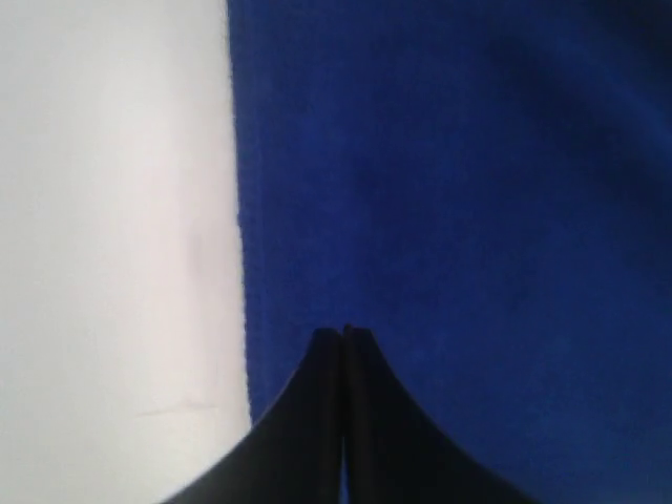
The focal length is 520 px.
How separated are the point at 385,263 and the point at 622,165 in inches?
3.01

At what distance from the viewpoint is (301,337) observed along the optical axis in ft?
0.551

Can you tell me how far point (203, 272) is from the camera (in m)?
0.168

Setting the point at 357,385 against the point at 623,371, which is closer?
the point at 357,385

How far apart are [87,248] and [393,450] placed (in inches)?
5.21

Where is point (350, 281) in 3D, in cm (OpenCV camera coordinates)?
(0.5, 1.7, 16.5)

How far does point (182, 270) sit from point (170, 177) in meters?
0.030

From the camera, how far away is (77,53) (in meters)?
0.159

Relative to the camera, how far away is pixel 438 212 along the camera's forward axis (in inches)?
6.33

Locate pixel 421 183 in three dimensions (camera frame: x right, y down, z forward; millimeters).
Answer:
(27, -14, 159)

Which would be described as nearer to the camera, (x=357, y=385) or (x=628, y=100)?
(x=357, y=385)

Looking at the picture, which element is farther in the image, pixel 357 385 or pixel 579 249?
pixel 579 249

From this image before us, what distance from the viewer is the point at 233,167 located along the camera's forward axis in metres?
0.163

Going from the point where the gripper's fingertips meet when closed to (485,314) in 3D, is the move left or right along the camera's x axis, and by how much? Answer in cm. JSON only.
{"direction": "right", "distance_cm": 4.7}

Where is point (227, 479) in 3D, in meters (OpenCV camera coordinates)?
(-0.013, 0.031, 0.064)

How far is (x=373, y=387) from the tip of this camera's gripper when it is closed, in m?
0.032

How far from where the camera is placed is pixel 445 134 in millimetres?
157

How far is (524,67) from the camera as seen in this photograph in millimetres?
153

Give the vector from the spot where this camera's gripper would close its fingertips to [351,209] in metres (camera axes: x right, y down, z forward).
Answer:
(0.004, -0.038, 0.041)

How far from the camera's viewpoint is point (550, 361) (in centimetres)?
16.7

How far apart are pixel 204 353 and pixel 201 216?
46 mm

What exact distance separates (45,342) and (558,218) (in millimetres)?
169

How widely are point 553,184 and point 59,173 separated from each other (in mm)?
153

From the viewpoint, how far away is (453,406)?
17.0cm

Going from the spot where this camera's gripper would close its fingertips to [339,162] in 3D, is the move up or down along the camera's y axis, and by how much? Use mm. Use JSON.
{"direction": "up", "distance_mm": 52}
